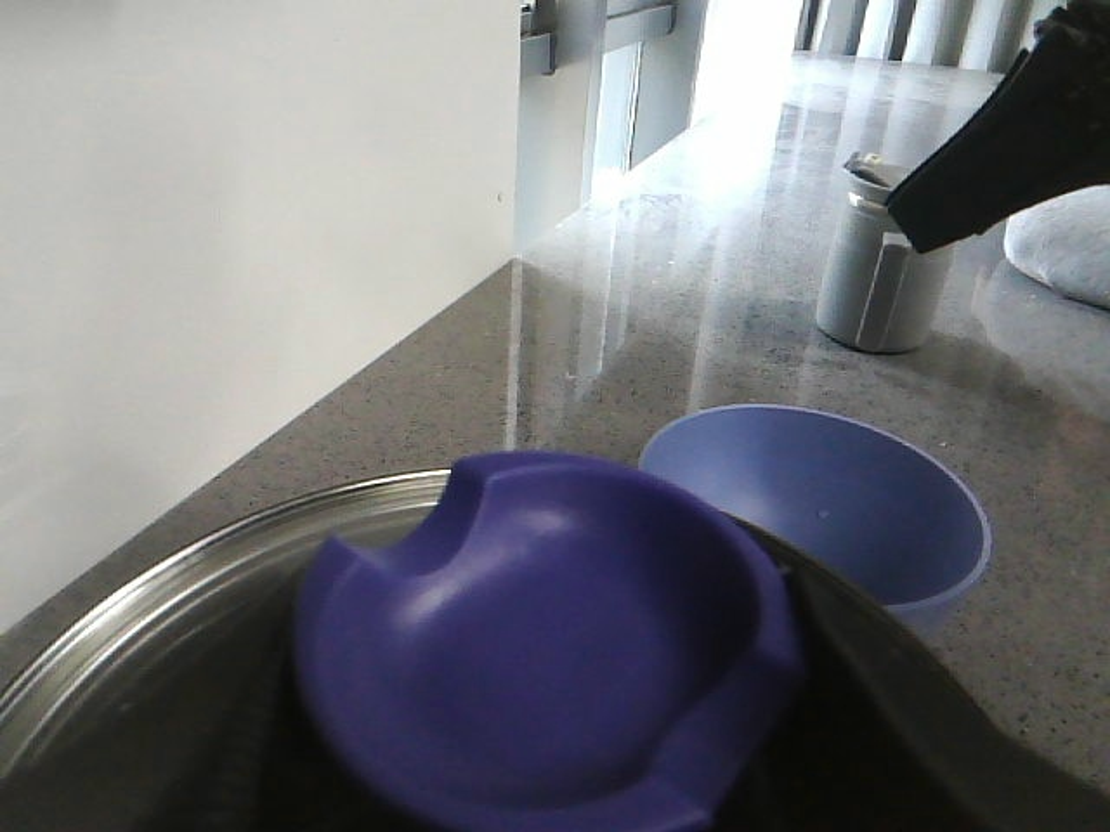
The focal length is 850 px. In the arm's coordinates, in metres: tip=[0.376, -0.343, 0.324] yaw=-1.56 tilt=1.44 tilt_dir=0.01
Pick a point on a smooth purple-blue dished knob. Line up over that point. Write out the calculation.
Smooth purple-blue dished knob: at (540, 659)
Going straight down, the gripper lands at: (553, 624)
Error right in the image ≈ -0.002 m
Error up in the image ≈ -0.012 m
Image right, in the arm's axes = (cos(yaw), sin(yaw)) = (cos(-1.56), sin(-1.56)) = (0.011, -1.000)
Image up, in the arm's axes = (-sin(yaw), cos(yaw)) = (1.000, 0.011)
Move = error right × image right + error up × image up = -0.002 × (0.011, -1.000) + (-0.012) × (1.000, 0.011) = (-0.012, 0.002) m
Target = tip + move = (0.376, -0.343) + (-0.012, 0.002) = (0.364, -0.341) m
Length of the move = √((-0.012)² + 0.002²) = 0.012 m
Already lined up (within 0.02 m)? 0.012 < 0.02, so yes
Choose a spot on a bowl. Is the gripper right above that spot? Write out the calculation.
Bowl: at (816, 503)
Going straight down, the gripper lands at: (553, 624)
Error right in the image ≈ 0.143 m
Error up in the image ≈ 0.275 m
Image right, in the arm's axes = (cos(yaw), sin(yaw)) = (cos(-1.56), sin(-1.56)) = (0.011, -1.000)
Image up, in the arm's axes = (-sin(yaw), cos(yaw)) = (1.000, 0.011)
Move = error right × image right + error up × image up = 0.143 × (0.011, -1.000) + 0.275 × (1.000, 0.011) = (0.277, -0.140) m
Target = tip + move = (0.376, -0.343) + (0.277, -0.140) = (0.653, -0.483) m
Length of the move = √(0.277² + (-0.140)²) = 0.310 m
Lined up (within 0.02 m)? 0.310 ≥ 0.02, so no
